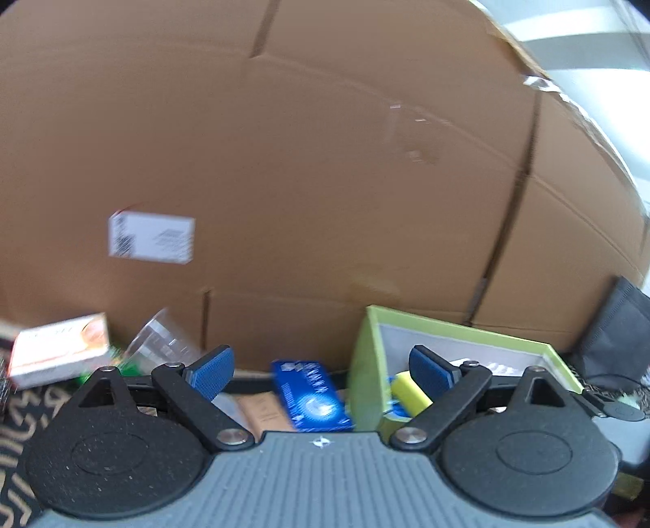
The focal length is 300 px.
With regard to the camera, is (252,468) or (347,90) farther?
(347,90)

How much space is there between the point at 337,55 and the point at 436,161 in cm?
13.5

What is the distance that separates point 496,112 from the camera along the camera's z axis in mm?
253

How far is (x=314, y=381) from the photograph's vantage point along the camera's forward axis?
28.6cm

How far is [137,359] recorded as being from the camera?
0.208m

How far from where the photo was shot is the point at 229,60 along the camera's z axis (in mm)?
180

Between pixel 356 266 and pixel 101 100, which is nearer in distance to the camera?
pixel 101 100

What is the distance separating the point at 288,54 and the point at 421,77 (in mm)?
120

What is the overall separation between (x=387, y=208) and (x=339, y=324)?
12.4 centimetres

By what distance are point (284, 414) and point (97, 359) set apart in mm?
165

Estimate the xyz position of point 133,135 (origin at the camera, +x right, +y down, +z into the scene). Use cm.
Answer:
(-15.4, -10.9, 18.1)

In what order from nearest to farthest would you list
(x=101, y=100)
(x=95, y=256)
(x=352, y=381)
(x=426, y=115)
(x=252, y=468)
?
1. (x=252, y=468)
2. (x=101, y=100)
3. (x=95, y=256)
4. (x=426, y=115)
5. (x=352, y=381)

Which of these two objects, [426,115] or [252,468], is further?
[426,115]

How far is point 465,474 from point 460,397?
35 millimetres

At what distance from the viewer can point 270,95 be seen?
0.661ft

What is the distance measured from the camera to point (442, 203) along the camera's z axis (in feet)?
0.919

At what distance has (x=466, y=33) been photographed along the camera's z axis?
0.209m

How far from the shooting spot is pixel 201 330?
0.263 meters

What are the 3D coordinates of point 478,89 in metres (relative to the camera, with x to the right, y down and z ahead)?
(0.154, -0.190, 0.238)

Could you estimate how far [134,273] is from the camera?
8.82 inches

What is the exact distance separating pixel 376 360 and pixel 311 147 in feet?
0.597

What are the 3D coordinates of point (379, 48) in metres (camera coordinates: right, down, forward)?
(0.043, -0.195, 0.203)

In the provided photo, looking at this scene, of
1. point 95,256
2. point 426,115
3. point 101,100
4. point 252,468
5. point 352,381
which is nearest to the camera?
point 252,468
